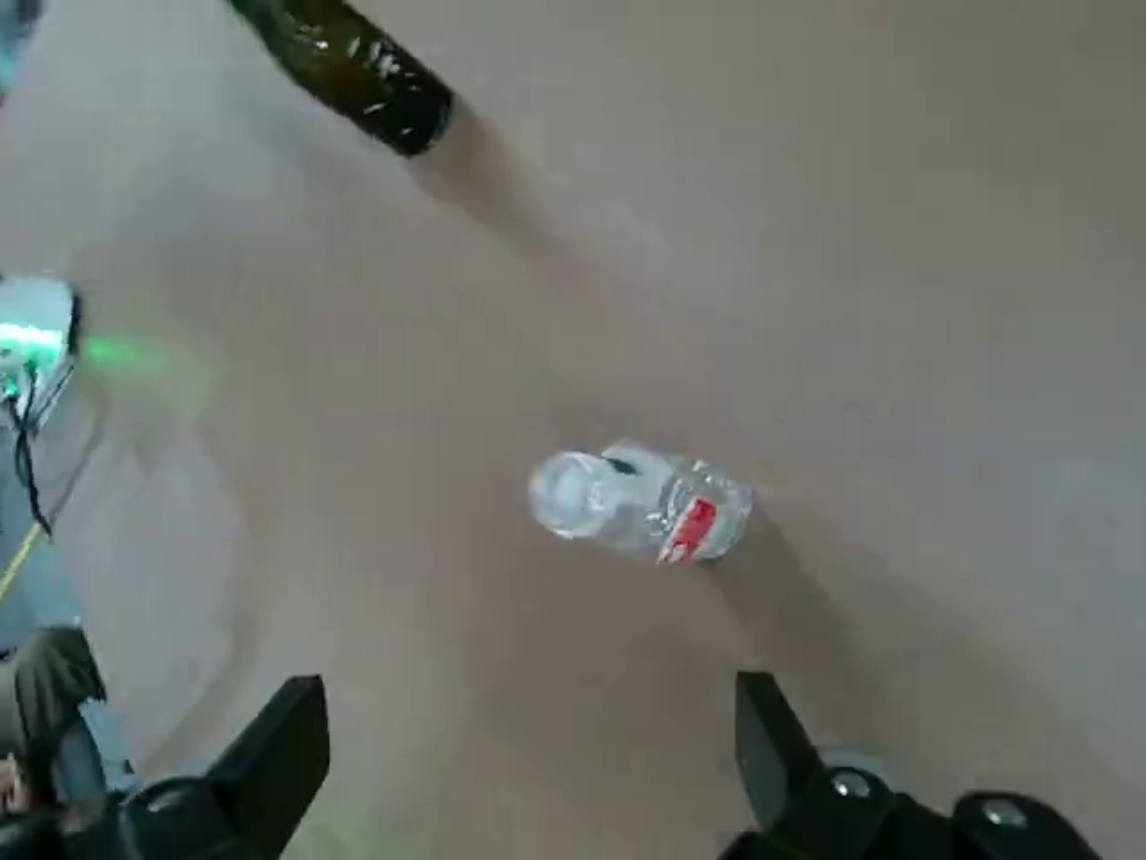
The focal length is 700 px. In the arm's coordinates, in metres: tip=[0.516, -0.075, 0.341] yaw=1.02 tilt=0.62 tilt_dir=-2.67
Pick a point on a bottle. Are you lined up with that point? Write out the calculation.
Bottle: pixel (667, 509)
Where the gripper would land if it went straight down: (839, 602)
Error right in the picture ≈ -0.060 m
Error up in the picture ≈ 0.054 m
Picture right, in the arm's axes = (cos(yaw), sin(yaw)) = (cos(1.02), sin(1.02)) = (0.523, 0.852)
Picture up, in the arm's axes = (-sin(yaw), cos(yaw)) = (-0.852, 0.523)
Move = error right · picture right + error up · picture up = -0.060 · (0.523, 0.852) + 0.054 · (-0.852, 0.523) = (-0.077, -0.023) m
Goal = tip + move = (0.516, -0.075) + (-0.077, -0.023) = (0.439, -0.098) m
Distance to move = √((-0.077)² + (-0.023)²) = 0.080 m
Lined up (within 0.02 m)? 0.080 ≥ 0.02, so no
